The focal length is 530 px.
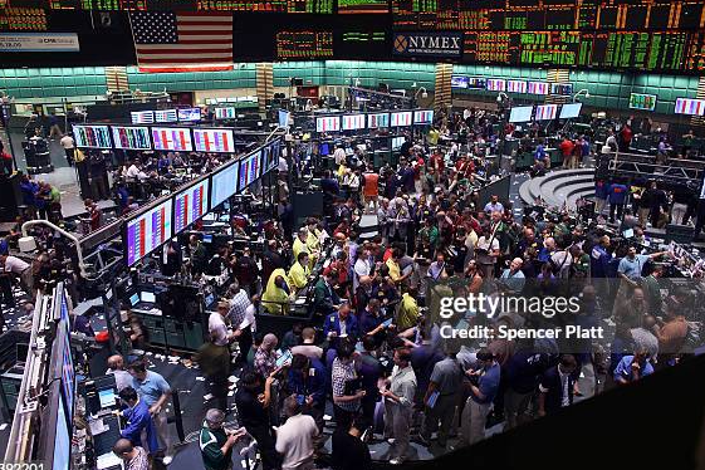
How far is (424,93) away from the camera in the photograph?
29.1m

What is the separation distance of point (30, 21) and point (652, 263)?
88.1 feet

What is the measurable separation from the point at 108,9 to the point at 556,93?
22179 mm

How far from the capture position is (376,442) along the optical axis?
675cm

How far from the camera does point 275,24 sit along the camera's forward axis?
30.1 metres

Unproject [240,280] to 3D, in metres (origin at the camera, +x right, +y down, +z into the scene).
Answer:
(-2.03, 0.83, 9.60)

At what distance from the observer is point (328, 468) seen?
6027mm

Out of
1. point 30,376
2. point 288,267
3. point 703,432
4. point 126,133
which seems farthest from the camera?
point 126,133

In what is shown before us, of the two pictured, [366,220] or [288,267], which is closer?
[288,267]

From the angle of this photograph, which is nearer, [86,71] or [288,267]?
[288,267]

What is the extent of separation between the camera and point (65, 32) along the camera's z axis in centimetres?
2505

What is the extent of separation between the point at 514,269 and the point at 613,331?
5.78 feet

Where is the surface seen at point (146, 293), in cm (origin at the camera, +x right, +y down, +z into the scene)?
(-338, 96, 869)

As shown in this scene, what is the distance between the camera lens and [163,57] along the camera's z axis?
2666cm

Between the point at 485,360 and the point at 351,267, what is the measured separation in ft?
13.2

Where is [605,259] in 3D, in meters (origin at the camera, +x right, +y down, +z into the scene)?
(4.60, 0.45, 9.57)

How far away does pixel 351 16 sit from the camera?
103ft

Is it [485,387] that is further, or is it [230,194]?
[230,194]

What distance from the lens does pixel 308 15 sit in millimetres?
31066

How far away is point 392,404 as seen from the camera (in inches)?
244

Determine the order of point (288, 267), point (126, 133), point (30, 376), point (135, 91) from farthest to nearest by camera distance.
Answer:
point (135, 91) > point (126, 133) > point (288, 267) > point (30, 376)

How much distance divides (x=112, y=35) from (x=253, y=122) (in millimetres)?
9995

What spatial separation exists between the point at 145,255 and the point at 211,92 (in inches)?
987
